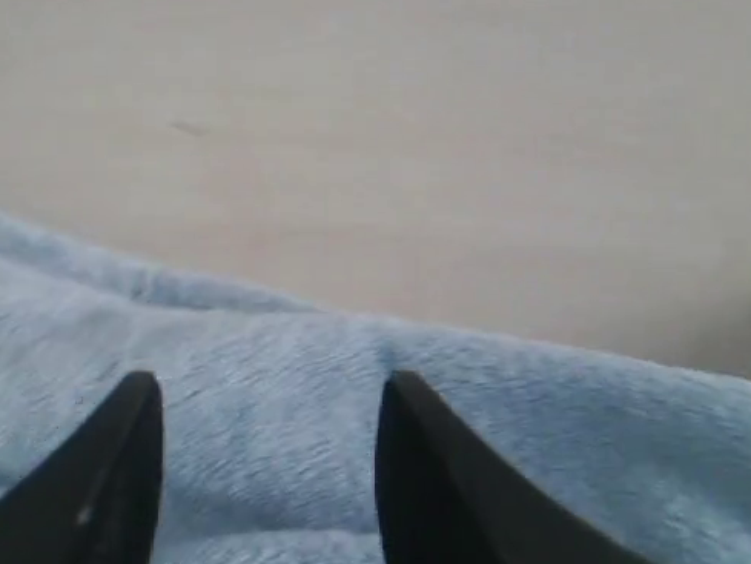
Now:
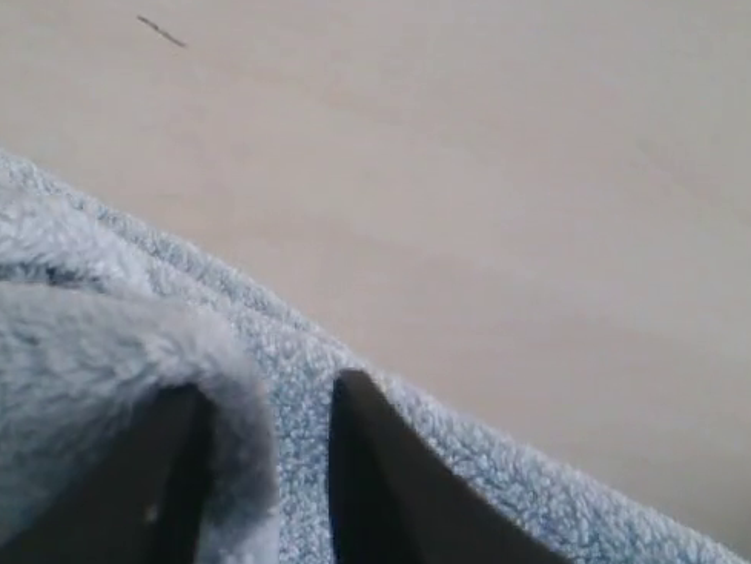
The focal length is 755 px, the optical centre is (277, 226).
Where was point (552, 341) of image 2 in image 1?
[510, 273]
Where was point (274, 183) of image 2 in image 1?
[298, 212]
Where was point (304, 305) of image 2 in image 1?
[334, 282]
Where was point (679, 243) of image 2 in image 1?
[587, 194]
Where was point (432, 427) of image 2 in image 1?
[431, 331]
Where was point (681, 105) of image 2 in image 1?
[567, 108]
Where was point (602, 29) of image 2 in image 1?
[501, 73]
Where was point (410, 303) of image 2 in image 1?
[406, 267]
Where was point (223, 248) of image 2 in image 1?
[273, 257]
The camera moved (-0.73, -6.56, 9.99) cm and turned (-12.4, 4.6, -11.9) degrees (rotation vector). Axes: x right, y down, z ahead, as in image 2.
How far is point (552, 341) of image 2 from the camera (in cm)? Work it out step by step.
Same point in image 1: (510, 273)
Lens distortion: small
With the camera's turn undone = (510, 273) rotated by (12.4, -4.6, 11.9) degrees = (448, 151)
Parallax in y = 151 - 341 = -190 px
Pixels from centre = 151 - 226 = -75 px
Depth = (focal length * move down - pixels from centre * move ahead) / parallax = (755 * (-6.56) - (-75) * 9.99) / (-190) = (-4952.8 - (-749.25)) / (-190) = -4203.55 / (-190) = 22.1 cm
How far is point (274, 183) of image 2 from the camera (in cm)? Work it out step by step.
Same point in image 1: (298, 212)
Lens distortion: small
With the camera's turn undone = (298, 212) rotated by (12.4, -4.6, 11.9) degrees = (257, 45)
Parallax in y = 45 - 183 = -138 px
Pixels from centre = 45 - 226 = -181 px
Depth = (focal length * move down - pixels from centre * move ahead) / parallax = (755 * (-6.56) - (-181) * 9.99) / (-138) = (-4952.8 - (-1808.19)) / (-138) = -3144.61 / (-138) = 22.8 cm
